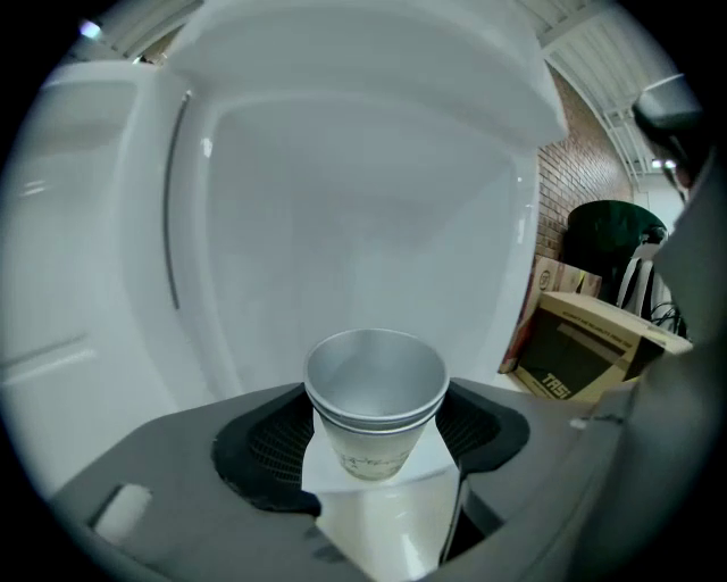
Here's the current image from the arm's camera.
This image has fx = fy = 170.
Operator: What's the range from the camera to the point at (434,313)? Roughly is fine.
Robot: About 296 mm
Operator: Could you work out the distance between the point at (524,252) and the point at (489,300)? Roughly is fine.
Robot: About 139 mm
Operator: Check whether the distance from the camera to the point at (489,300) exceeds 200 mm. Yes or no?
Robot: Yes
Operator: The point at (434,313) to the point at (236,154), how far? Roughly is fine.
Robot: About 438 mm
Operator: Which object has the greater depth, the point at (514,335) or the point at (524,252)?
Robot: The point at (514,335)
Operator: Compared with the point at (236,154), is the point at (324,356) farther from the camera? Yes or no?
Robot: No
